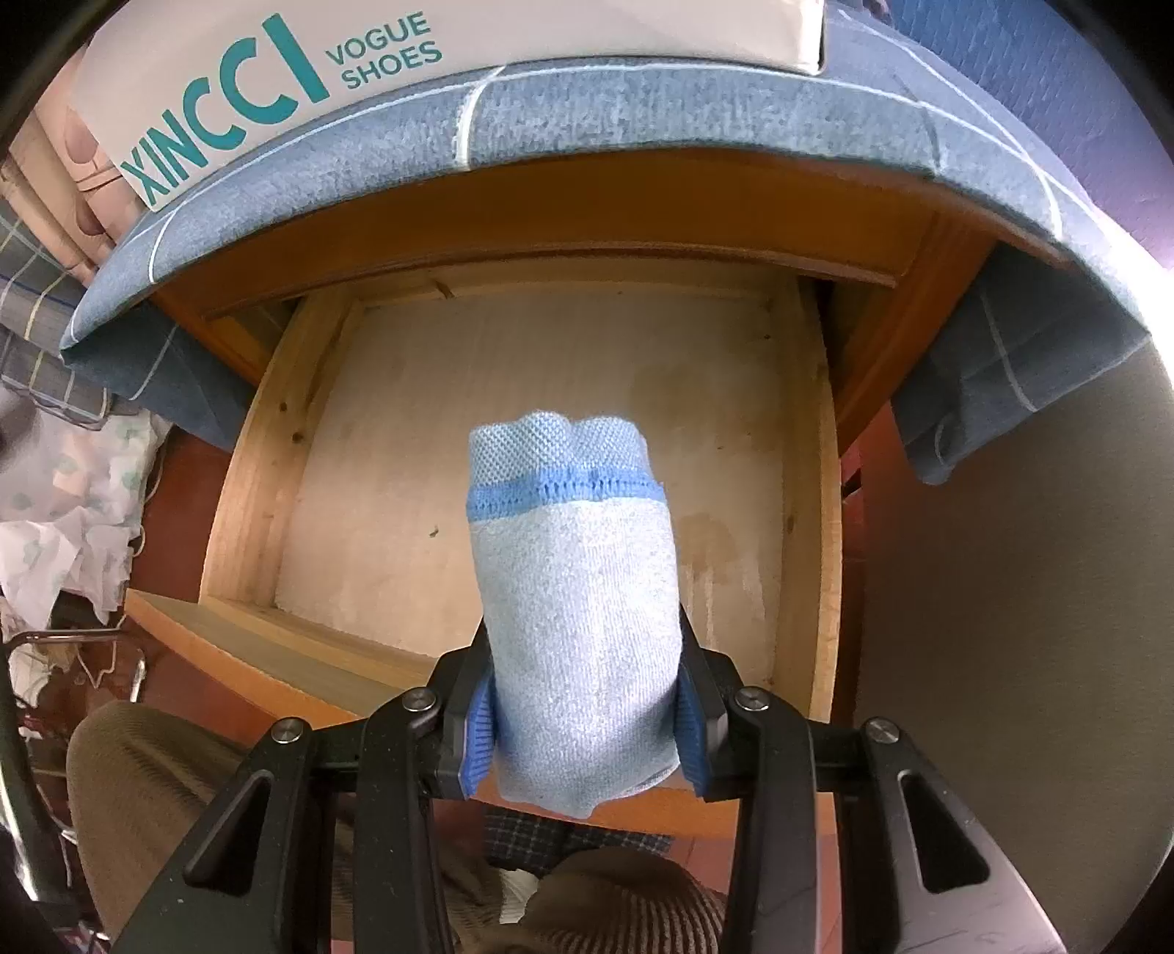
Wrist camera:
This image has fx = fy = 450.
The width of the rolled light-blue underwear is 0.042 m.
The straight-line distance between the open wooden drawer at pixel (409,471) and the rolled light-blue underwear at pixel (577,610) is 0.256 m.
